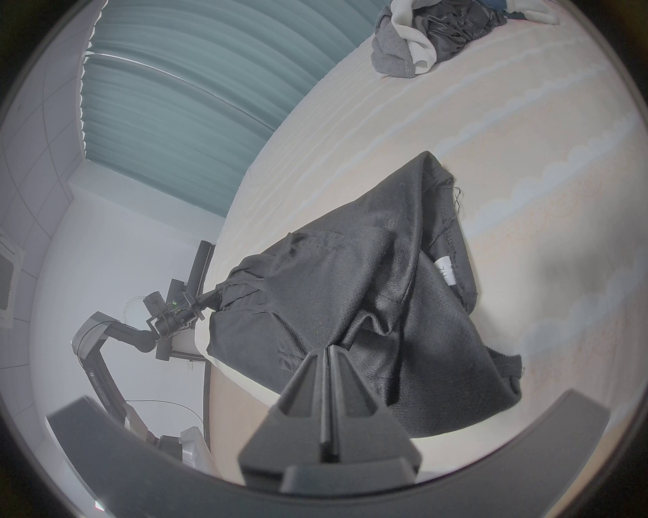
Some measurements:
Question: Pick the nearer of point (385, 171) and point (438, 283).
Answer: Point (438, 283)

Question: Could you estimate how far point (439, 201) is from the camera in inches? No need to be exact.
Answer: 4 in

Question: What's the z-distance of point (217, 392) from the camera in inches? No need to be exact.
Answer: 65 in

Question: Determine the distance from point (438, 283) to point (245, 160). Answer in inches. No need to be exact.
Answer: 82 in

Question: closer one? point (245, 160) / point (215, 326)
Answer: Point (215, 326)

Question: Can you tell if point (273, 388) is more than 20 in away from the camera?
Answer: Nope

